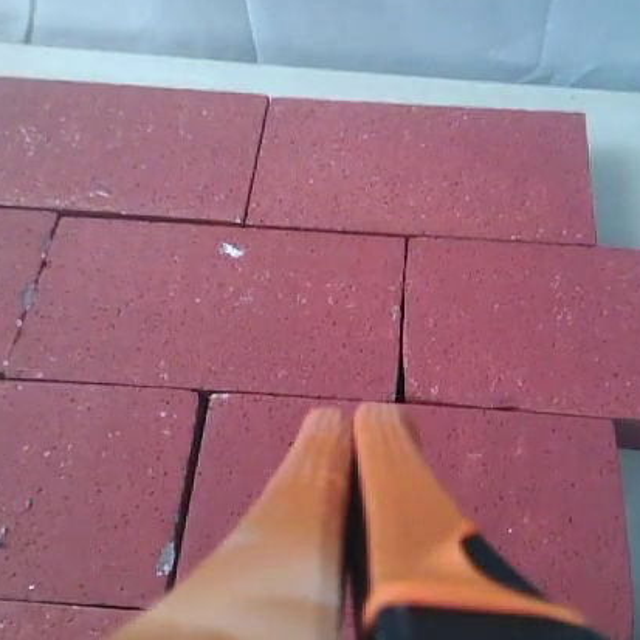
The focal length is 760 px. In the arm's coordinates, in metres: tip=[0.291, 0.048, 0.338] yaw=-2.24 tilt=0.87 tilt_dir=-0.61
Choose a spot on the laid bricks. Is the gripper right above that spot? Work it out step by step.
Laid bricks: at (216, 310)
Going straight down, the gripper lands at: (380, 620)
Offset right in the picture: about -0.105 m
Offset up in the picture: about 0.180 m
Picture right, in the arm's axes = (cos(yaw), sin(yaw)) = (cos(-2.24), sin(-2.24)) = (-0.620, -0.784)
Picture up, in the arm's axes = (-sin(yaw), cos(yaw)) = (0.784, -0.620)
Move = offset right * picture right + offset up * picture up = -0.105 * (-0.620, -0.784) + 0.180 * (0.784, -0.620) = (0.206, -0.029) m
New position = tip + move = (0.291, 0.048) + (0.206, -0.029) = (0.497, 0.019) m
Length of the move = sqrt(0.206^2 + (-0.029)^2) = 0.208 m
Lined up (within 0.02 m)? 0.208 >= 0.02, so no
